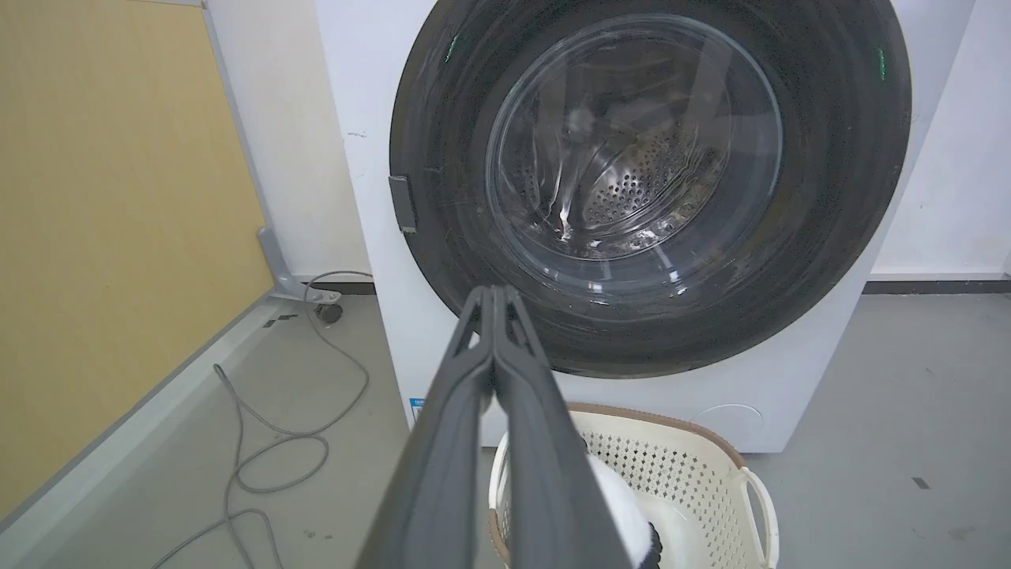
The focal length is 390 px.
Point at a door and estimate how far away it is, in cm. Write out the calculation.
Location: (838, 159)
Endpoints: (391, 189), (894, 189)
Span in the image = 894 − 391 = 503 px
True span ≈ 49.0 cm
Depth = focal length × true span / span in the image = 390 × 49.0 / 503 = 38.0 cm
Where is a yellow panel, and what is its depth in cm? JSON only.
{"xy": [103, 237], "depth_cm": 64.3}
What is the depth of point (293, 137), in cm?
95.3
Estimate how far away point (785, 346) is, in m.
0.504
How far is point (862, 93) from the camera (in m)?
0.320
